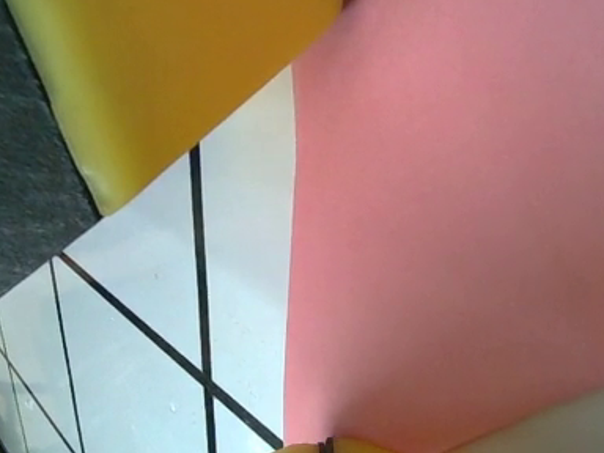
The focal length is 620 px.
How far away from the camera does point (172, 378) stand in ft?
0.506

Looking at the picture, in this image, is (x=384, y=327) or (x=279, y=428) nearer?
(x=384, y=327)

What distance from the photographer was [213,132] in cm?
11.2

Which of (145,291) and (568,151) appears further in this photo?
(145,291)

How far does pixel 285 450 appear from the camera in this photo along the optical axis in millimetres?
85

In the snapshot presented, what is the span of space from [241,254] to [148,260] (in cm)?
4.3

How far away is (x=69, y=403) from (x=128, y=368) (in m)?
0.078

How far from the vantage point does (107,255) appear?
0.168 metres

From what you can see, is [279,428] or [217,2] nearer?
[217,2]

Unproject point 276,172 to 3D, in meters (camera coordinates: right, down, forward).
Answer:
(-0.004, -0.009, 0.100)

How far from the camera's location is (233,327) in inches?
4.85

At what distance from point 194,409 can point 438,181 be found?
0.322 ft

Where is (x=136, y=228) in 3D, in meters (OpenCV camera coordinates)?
(-0.040, 0.001, 0.149)

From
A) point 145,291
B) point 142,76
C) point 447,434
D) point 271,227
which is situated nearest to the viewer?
point 142,76

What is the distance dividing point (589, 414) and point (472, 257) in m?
0.021

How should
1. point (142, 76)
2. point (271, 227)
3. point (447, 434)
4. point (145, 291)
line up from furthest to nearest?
1. point (145, 291)
2. point (271, 227)
3. point (447, 434)
4. point (142, 76)

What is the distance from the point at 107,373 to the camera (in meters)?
0.193

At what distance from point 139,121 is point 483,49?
37mm

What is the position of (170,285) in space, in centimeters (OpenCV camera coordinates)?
(-3.0, 1.3, 14.1)

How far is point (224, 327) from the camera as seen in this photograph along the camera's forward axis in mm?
126

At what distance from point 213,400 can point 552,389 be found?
8.7 cm

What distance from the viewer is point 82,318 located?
20.0 centimetres

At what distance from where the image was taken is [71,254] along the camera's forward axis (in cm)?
19.2
